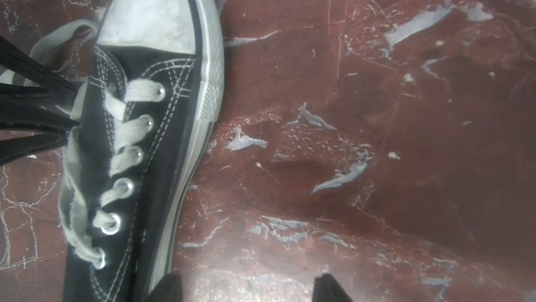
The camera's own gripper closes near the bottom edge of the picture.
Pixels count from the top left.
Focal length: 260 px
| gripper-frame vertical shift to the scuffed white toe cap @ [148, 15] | 7.9 centimeters up |
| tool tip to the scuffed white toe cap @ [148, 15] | 13.2 centimeters |
